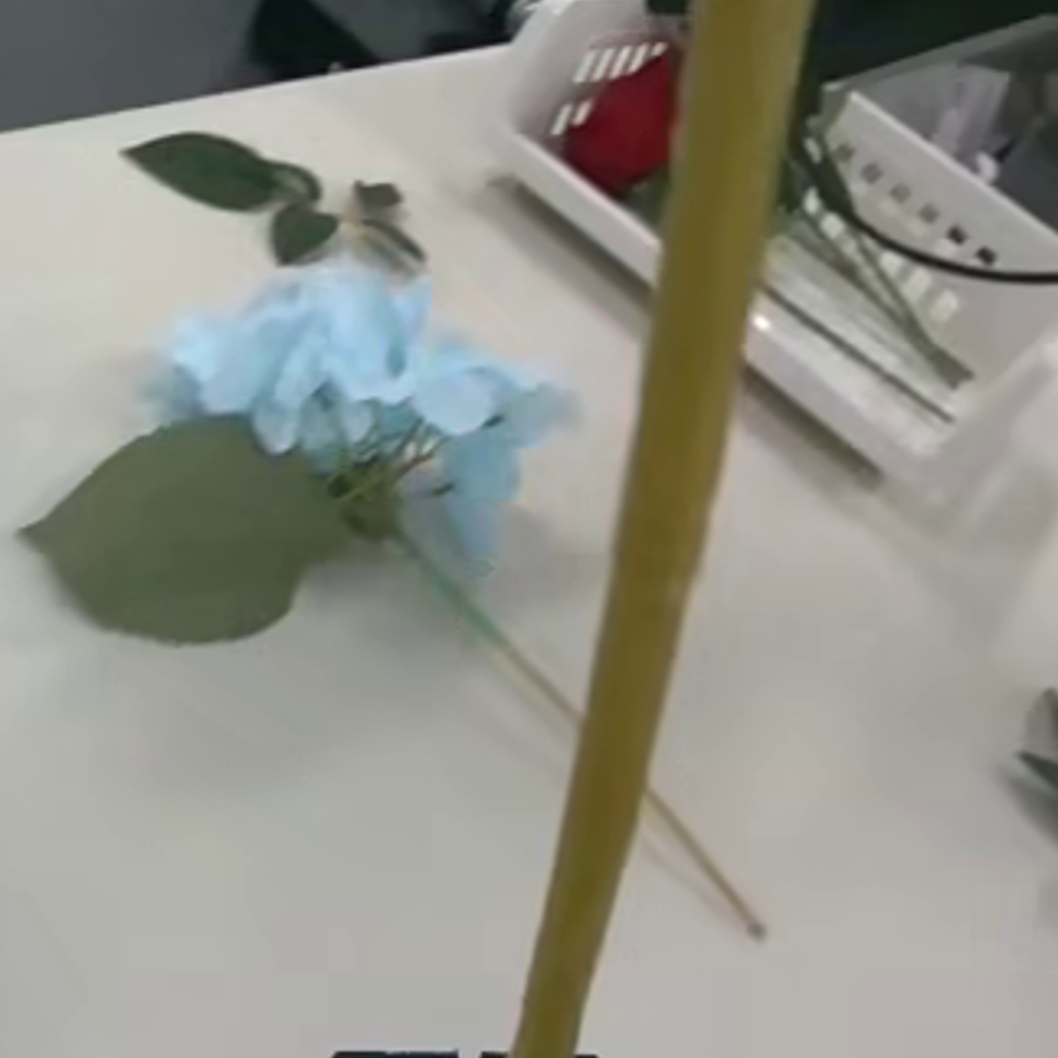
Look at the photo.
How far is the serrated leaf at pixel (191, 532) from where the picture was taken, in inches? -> Looks like 17.3 in.
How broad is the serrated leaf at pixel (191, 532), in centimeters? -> Approximately 8.4 cm.
